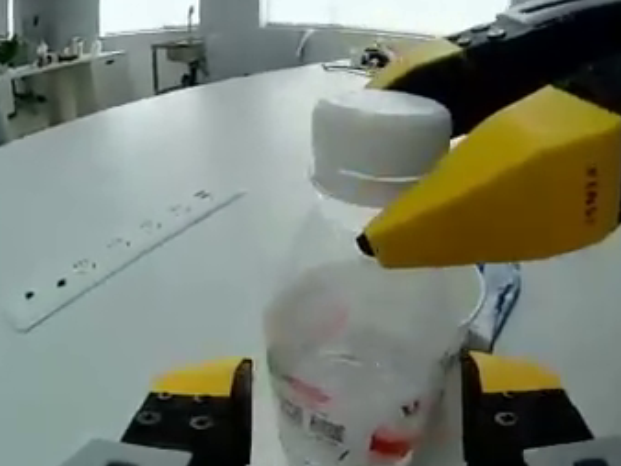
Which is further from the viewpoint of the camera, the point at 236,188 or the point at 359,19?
the point at 359,19

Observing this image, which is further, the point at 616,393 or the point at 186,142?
the point at 186,142

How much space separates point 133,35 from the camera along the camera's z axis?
327.1 cm

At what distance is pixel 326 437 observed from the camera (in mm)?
109

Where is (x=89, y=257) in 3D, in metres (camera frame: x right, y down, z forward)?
(-0.209, 0.028, 0.321)

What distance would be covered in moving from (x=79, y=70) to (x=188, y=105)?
2.735 meters

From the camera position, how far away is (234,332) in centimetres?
25.9

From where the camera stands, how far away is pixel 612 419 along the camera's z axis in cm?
16.8

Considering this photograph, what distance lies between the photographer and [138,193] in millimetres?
441

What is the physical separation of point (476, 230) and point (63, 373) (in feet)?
0.865

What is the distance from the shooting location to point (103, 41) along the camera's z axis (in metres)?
3.512

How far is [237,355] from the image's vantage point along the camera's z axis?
24.2 centimetres

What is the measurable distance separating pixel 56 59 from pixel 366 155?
11.431ft

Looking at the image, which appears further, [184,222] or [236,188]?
[236,188]

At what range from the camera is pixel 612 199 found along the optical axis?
0.178 feet

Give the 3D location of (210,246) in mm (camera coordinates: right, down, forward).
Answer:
(-93, 14, 351)

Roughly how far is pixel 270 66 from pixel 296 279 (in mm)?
2892

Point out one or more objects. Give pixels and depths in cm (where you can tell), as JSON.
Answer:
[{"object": "blue-and-white packet", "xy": [500, 294], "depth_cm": 27.6}, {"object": "white power strip", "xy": [120, 254], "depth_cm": 33.2}, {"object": "clear plastic bottle", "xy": [351, 388]}]
